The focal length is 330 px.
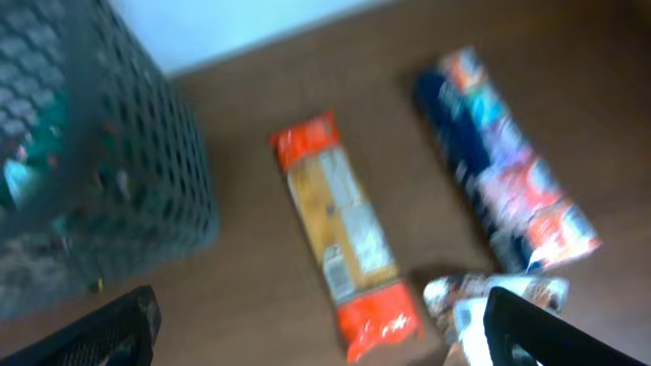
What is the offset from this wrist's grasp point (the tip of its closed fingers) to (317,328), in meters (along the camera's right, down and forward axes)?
(-0.006, 0.140, 0.298)

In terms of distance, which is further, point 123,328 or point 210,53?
point 210,53

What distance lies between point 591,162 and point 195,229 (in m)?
0.481

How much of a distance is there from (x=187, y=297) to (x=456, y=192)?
374mm

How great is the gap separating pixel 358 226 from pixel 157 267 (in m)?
0.286

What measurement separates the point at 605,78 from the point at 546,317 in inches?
19.98

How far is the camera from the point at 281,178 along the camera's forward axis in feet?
1.525

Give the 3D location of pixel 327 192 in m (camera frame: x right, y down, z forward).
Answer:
(0.005, 0.013, 0.411)

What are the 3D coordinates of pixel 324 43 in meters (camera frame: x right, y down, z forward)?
(0.004, -0.224, 0.529)

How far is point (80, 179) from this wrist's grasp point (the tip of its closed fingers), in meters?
0.181

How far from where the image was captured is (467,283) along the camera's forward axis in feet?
1.144

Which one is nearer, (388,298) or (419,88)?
(388,298)

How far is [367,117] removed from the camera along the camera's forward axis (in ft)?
1.549

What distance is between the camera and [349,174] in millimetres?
416

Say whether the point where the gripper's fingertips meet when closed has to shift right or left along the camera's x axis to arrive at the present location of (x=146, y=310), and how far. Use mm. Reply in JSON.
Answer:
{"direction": "left", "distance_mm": 47}

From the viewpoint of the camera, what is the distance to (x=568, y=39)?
0.457 m

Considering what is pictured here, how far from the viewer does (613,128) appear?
0.407 m

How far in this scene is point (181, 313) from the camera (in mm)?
428

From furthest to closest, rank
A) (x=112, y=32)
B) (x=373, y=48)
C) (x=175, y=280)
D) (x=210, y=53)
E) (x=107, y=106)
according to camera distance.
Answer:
1. (x=210, y=53)
2. (x=373, y=48)
3. (x=175, y=280)
4. (x=112, y=32)
5. (x=107, y=106)

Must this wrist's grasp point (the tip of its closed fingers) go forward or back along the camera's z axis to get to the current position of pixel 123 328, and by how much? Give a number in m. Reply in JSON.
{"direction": "back", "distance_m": 0.017}

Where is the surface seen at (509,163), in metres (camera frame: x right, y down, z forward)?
(0.200, -0.021, 0.352)

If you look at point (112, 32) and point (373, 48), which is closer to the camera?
point (112, 32)

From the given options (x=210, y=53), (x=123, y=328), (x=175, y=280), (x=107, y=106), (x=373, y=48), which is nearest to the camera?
(x=123, y=328)

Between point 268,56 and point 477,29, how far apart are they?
1.067 feet

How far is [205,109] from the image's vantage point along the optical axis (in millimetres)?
529

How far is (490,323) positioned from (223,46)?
571mm

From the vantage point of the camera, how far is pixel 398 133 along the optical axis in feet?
1.495
